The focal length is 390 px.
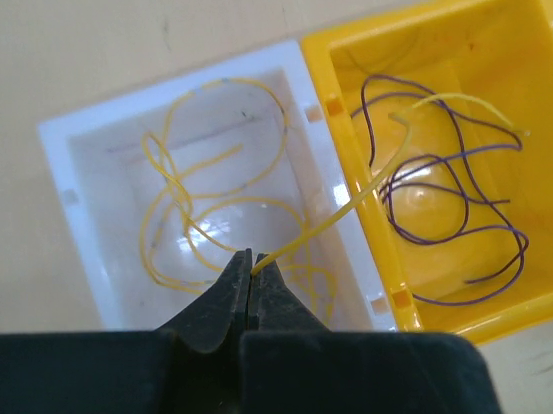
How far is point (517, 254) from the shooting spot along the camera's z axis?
0.24 m

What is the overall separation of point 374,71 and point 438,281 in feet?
0.43

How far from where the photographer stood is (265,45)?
0.25m

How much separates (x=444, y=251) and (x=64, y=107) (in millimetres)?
253

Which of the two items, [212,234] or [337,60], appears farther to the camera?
[212,234]

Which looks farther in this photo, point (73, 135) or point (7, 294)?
point (7, 294)

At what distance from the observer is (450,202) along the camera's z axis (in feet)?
0.81

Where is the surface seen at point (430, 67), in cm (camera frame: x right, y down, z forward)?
(9.5, -8.6, 24.4)

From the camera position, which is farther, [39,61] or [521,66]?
[39,61]

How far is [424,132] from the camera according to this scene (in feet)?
0.81

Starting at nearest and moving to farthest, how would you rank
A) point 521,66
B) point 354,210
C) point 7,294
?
point 354,210
point 521,66
point 7,294

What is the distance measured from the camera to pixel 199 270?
0.773 ft

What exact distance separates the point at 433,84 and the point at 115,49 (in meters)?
0.20

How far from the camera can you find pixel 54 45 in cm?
24.2

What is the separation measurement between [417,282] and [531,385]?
0.328 ft

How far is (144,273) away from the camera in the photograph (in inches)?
9.20

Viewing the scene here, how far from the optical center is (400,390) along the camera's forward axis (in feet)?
0.10

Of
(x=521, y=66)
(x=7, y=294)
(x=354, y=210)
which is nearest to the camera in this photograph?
(x=354, y=210)

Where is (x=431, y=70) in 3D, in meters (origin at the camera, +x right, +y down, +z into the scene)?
(0.096, -0.085, 0.245)

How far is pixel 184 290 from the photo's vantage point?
0.767 feet

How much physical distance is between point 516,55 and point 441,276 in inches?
5.07

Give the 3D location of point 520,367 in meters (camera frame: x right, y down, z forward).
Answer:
(0.155, 0.102, 0.245)

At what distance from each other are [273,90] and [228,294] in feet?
0.37
